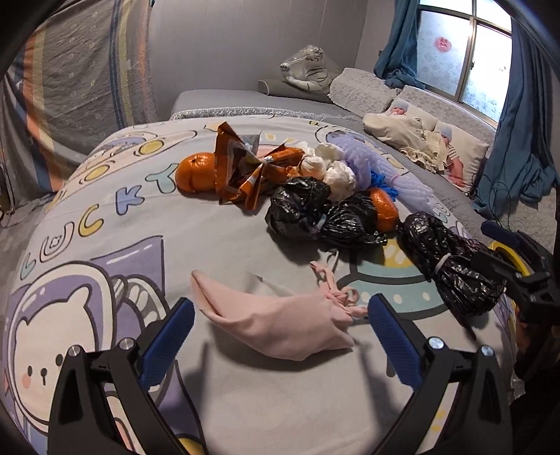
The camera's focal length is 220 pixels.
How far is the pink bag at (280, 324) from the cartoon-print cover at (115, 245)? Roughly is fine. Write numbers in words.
Seventeen centimetres.
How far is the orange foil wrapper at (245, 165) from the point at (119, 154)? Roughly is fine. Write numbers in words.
Twenty-seven centimetres.
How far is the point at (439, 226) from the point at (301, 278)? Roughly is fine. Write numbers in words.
Seventeen centimetres.
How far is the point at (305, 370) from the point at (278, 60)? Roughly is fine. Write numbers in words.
Two hundred forty-one centimetres.
